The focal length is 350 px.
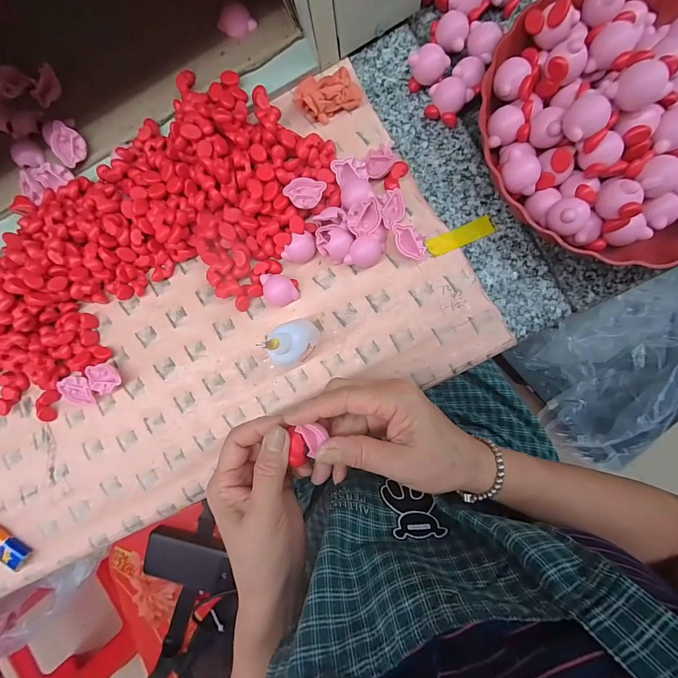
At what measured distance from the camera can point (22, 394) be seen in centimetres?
34.6

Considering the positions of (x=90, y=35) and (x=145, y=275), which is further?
(x=90, y=35)

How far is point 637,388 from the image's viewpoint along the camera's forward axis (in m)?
0.914

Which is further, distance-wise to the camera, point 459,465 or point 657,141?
point 657,141

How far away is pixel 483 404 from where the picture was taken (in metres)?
0.412

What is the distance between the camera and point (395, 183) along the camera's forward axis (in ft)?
1.040

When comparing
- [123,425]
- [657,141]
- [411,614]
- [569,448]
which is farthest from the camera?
[569,448]

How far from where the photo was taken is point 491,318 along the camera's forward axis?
312 mm

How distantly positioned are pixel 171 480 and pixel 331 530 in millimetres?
177

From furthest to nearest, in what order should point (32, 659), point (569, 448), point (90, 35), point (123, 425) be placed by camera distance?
point (32, 659), point (569, 448), point (90, 35), point (123, 425)

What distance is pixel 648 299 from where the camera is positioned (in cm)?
96.3

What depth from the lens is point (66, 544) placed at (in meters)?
0.345

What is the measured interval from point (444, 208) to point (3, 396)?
1.525 ft

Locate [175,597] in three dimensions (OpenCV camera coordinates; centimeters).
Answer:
(-28.2, 44.4, 59.4)

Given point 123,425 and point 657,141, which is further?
point 123,425

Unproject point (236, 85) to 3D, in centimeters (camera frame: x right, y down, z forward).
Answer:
(-9.8, -24.1, 32.8)

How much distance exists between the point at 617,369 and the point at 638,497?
0.884 metres

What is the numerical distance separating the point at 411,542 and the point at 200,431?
0.211 metres

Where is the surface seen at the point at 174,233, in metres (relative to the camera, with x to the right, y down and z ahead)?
(-0.149, -0.095, 0.312)

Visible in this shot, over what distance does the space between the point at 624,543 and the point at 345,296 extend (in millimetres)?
281

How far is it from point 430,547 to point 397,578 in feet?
0.150

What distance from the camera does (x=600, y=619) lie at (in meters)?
0.170

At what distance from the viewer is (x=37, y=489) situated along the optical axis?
1.135 ft
